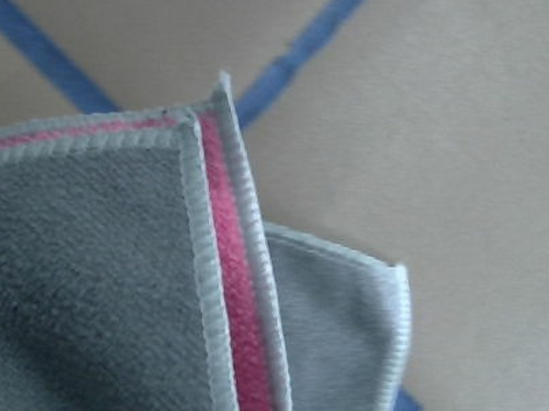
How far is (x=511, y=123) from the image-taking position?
260 millimetres

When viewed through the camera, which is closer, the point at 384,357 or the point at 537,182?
the point at 384,357

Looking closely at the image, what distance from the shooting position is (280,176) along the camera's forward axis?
0.228 meters

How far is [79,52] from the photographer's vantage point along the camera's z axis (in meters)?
0.205

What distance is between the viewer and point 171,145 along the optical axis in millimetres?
173

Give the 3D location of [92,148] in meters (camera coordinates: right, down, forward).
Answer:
(-0.051, -0.016, 0.175)

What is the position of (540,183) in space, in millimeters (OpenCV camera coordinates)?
(107, -9, 264)

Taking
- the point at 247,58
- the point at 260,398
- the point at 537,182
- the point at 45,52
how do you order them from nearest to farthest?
the point at 260,398 → the point at 45,52 → the point at 247,58 → the point at 537,182

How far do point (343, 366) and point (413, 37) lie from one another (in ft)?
0.413

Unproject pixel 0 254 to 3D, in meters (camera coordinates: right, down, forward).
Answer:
(-0.075, 0.014, 0.170)

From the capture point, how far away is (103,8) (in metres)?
0.207

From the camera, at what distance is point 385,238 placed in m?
0.241

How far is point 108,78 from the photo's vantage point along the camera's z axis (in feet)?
0.682

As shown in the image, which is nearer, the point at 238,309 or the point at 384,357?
the point at 238,309

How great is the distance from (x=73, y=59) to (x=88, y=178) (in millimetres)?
53

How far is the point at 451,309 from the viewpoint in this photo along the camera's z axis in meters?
0.250

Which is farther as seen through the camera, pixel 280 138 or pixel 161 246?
pixel 280 138

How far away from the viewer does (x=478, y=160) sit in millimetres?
255

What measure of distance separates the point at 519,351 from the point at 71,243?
0.602 ft

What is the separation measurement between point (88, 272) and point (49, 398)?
0.038 meters

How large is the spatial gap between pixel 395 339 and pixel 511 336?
53 millimetres

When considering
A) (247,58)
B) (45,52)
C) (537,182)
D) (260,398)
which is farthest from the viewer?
(537,182)

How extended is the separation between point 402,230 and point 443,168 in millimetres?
29
